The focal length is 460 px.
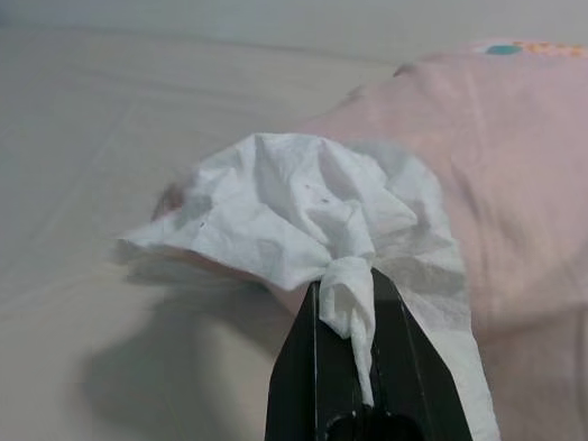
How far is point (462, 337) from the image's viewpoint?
121mm

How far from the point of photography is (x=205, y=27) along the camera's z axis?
0.838 m

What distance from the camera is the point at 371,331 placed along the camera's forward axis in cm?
7.5

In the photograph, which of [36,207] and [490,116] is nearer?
[490,116]

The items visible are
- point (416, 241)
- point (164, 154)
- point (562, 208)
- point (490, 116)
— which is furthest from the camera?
point (164, 154)

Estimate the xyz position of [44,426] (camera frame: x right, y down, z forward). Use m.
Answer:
(-0.132, 0.109, 0.246)

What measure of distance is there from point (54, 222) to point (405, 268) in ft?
1.183

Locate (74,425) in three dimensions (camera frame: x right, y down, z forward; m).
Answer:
(-0.116, 0.108, 0.244)

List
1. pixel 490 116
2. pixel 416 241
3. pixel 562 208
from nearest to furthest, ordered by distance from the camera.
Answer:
pixel 416 241 < pixel 562 208 < pixel 490 116

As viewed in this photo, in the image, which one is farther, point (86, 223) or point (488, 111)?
point (86, 223)

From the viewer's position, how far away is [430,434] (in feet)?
0.204

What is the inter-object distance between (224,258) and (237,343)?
0.172m

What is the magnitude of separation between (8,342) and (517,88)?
348 mm

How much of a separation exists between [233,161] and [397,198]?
2.16 inches

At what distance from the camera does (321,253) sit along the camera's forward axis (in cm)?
11.3

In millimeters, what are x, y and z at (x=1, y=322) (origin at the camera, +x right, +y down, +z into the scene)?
(-192, 67, 305)

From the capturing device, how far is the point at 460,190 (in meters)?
0.197

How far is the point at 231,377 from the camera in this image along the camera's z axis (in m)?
0.263

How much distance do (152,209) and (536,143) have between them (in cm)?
31.5

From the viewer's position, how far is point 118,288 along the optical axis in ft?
1.069

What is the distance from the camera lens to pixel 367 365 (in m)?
0.071
